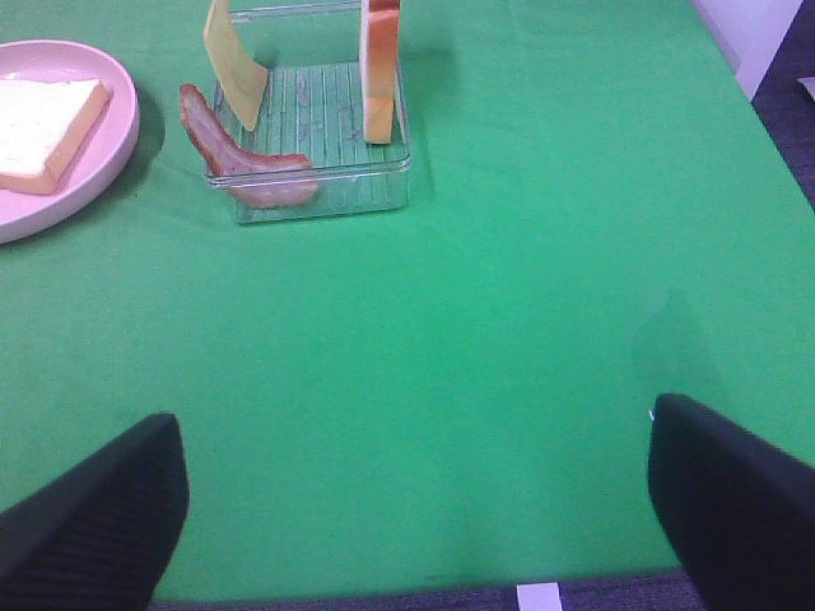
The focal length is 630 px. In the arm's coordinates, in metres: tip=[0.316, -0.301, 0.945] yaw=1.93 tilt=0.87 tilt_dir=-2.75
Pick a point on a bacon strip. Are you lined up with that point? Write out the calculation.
Bacon strip: at (227, 159)
Going straight down, the gripper lands at: (412, 561)
Gap right in the picture ≈ -0.119 m
Gap up in the picture ≈ 0.243 m
Picture right, in the arm's axes = (cos(yaw), sin(yaw)) = (cos(1.93), sin(1.93)) = (-0.352, 0.936)
Picture up, in the arm's axes = (-sin(yaw), cos(yaw)) = (-0.936, -0.352)
Move = gap right × picture right + gap up × picture up = -0.119 × (-0.352, 0.936) + 0.243 × (-0.936, -0.352) = (-0.186, -0.197) m
Goal = tip + move = (0.316, -0.301) + (-0.186, -0.197) = (0.130, -0.498) m
Length of the move = √((-0.186)² + (-0.197)²) = 0.271 m
Lined up (within 0.02 m)? 0.271 ≥ 0.02, so no
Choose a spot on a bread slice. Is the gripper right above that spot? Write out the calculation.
Bread slice: at (375, 94)
Going straight down, the gripper lands at: (412, 561)
Gap right in the picture ≈ -0.023 m
Gap up in the picture ≈ 0.297 m
Picture right, in the arm's axes = (cos(yaw), sin(yaw)) = (cos(1.93), sin(1.93)) = (-0.352, 0.936)
Picture up, in the arm's axes = (-sin(yaw), cos(yaw)) = (-0.936, -0.352)
Move = gap right × picture right + gap up × picture up = -0.023 × (-0.352, 0.936) + 0.297 × (-0.936, -0.352) = (-0.270, -0.126) m
Goal = tip + move = (0.316, -0.301) + (-0.270, -0.126) = (0.046, -0.427) m
Length of the move = √((-0.270)² + (-0.126)²) = 0.298 m
Lined up (within 0.02 m)? 0.298 ≥ 0.02, so no
